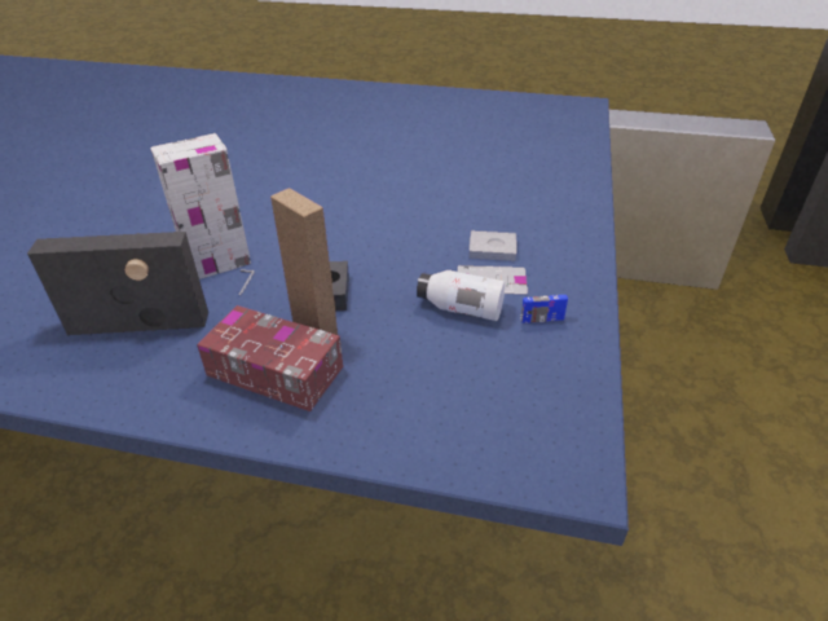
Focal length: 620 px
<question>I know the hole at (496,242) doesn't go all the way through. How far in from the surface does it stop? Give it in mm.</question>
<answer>4</answer>
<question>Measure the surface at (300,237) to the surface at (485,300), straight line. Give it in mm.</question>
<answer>219</answer>
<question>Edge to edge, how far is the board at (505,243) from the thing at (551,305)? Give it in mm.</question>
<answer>115</answer>
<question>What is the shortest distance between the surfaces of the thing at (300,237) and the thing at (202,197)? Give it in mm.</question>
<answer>135</answer>
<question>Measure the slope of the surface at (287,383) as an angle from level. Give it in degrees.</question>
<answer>90</answer>
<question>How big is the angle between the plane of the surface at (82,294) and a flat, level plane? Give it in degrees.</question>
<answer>90</answer>
